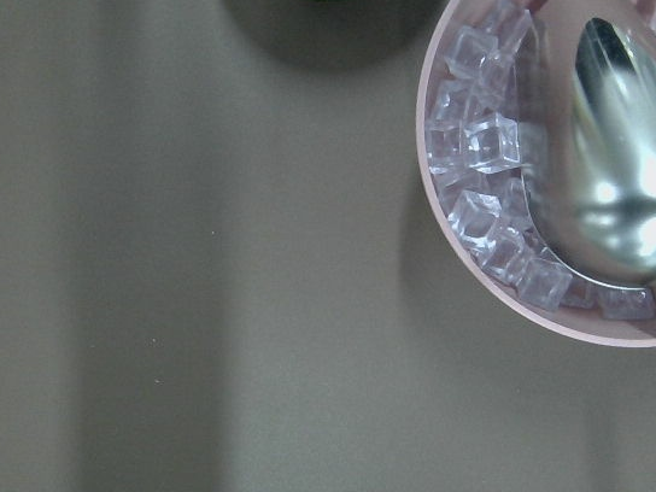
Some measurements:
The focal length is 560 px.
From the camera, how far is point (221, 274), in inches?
I'd say 13.4 in.
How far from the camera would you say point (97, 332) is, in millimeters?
Looks like 340 mm.
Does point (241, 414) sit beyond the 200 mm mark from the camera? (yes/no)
yes
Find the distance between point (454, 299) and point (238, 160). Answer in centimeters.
Roughly 15.7 cm.
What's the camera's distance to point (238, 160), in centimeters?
Roughly 34.0 cm.
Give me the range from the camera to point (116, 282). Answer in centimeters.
Its depth is about 34.0 cm.
